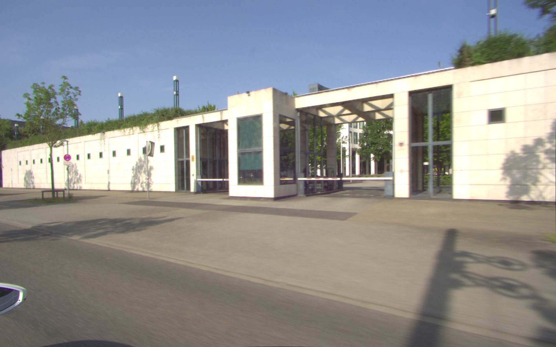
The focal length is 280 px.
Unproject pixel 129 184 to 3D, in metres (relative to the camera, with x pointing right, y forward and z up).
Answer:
(-13.43, 25.66, -0.49)

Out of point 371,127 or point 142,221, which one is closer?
point 142,221

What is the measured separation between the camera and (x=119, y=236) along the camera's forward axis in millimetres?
7537

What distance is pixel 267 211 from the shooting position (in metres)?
11.2

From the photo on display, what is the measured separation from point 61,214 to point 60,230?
13.0 ft

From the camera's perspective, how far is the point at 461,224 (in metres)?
7.91

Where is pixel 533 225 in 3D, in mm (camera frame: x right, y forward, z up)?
(6907, 7701, -1210)

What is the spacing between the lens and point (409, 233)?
7.04m

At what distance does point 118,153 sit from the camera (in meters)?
26.6

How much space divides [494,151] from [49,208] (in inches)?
804

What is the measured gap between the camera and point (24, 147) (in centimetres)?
3909

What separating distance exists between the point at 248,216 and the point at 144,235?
3562 millimetres

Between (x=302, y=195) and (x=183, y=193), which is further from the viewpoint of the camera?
(x=183, y=193)

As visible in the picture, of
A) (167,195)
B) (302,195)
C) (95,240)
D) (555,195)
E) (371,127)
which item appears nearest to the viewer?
(95,240)

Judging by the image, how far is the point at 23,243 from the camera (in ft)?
22.7

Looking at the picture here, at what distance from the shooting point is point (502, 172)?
37.7 ft

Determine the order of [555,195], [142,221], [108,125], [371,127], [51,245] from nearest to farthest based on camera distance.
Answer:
1. [51,245]
2. [142,221]
3. [555,195]
4. [108,125]
5. [371,127]

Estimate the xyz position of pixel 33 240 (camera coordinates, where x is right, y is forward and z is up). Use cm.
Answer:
(-629, 729, -151)

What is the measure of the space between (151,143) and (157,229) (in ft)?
48.1

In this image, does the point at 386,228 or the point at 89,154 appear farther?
the point at 89,154

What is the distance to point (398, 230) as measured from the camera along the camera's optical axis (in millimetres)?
7448

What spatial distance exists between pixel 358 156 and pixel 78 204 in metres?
61.5

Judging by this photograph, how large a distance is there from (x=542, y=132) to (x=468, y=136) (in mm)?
2344
